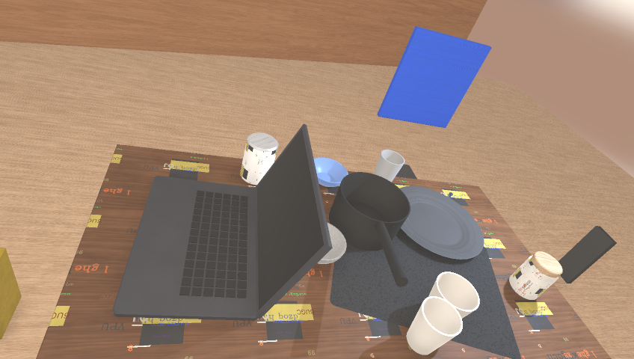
The estimated depth of the bowl seen at (330, 171) from the camera is 1.023 meters.
From the viewpoint of this photo, the can seen at (258, 157) is 0.849 meters away.
Checking the plate seen at (441, 224) against the jar seen at (535, 275), the farther from the camera turns out to be the plate.
From the lens, the spot at (516, 262) is about 0.962 meters away.
